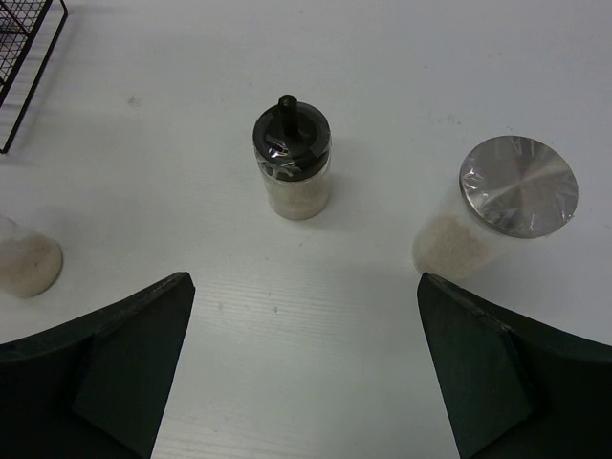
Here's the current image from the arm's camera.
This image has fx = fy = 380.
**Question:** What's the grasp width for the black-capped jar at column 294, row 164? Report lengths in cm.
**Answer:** 5.9 cm.

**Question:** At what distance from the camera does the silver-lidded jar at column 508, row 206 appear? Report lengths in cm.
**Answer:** 21.9 cm.

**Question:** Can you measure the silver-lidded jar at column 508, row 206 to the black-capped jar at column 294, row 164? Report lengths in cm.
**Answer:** 14.8 cm.

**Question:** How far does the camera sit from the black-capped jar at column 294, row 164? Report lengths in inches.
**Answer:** 11.3 in.

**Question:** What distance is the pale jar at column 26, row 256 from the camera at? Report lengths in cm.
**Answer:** 33.6 cm.

